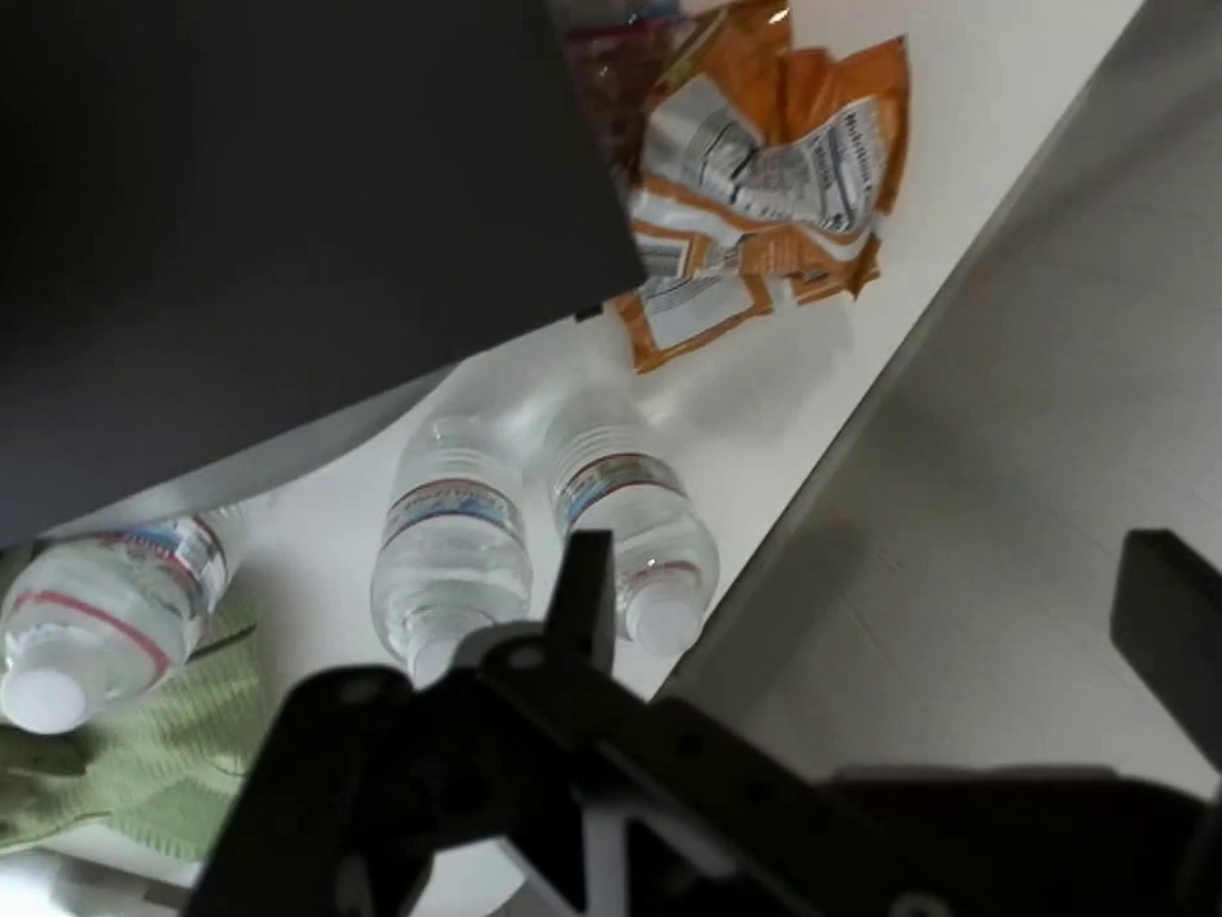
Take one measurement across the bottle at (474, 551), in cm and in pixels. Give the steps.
Physical span ≈ 6.1 cm
Endpoints: (381, 551), (526, 551)
Span in pixels = 526 − 381 = 145 px
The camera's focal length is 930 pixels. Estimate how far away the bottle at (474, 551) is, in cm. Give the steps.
Depth = focal length × physical span ÷ span in pixels = 930 × 6.1 ÷ 145 = 39.1 cm
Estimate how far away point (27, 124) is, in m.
0.231
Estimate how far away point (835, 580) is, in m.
1.239
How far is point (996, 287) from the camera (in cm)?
124.1
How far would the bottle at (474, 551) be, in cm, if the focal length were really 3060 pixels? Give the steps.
Depth = focal length × physical span ÷ span in pixels = 3060 × 6.1 ÷ 145 = 128.7 cm
